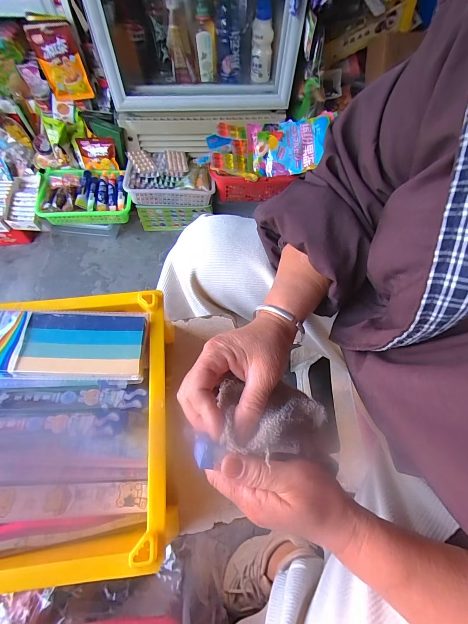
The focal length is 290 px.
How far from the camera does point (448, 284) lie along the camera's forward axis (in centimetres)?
13.3

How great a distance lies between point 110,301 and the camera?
296 millimetres

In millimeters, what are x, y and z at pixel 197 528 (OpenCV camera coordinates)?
(-36, 214, 287)

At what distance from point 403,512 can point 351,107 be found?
1.313 feet

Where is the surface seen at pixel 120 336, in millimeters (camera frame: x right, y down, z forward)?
(-108, 23, 274)

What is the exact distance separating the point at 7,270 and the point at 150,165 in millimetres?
547

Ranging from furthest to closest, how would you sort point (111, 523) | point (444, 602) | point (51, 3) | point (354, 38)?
point (354, 38), point (51, 3), point (111, 523), point (444, 602)

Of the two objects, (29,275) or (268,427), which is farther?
(29,275)

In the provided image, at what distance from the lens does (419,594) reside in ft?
0.654

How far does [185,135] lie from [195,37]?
0.232 meters

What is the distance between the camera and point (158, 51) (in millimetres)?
857

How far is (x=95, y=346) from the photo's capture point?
0.269 m

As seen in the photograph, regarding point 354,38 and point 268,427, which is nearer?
point 268,427

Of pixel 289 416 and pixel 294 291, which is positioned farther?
pixel 294 291

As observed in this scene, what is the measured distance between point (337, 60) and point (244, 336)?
1.152 metres

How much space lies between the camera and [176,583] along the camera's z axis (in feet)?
1.235

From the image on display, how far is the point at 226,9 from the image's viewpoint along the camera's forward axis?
0.746 m

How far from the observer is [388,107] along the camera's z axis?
9.36 inches

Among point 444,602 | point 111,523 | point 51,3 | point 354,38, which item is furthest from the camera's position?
point 354,38

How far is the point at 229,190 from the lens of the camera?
0.908 meters

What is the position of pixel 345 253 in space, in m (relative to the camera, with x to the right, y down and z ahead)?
(0.109, -0.057, 0.285)

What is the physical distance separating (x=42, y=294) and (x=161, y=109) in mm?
655

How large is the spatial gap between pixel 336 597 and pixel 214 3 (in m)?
1.212
